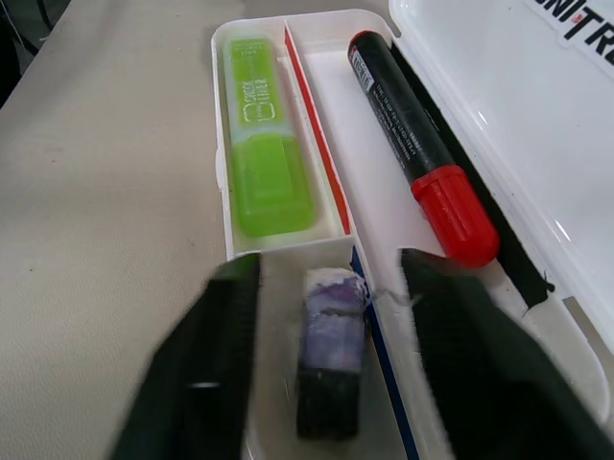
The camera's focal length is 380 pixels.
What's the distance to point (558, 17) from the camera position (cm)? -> 11.2 cm
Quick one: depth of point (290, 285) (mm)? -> 123 mm
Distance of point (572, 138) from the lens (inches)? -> 4.3 in
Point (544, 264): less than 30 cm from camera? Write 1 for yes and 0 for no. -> 1
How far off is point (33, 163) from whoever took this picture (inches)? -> 6.6 in
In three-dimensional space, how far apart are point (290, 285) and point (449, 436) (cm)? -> 6.2 cm
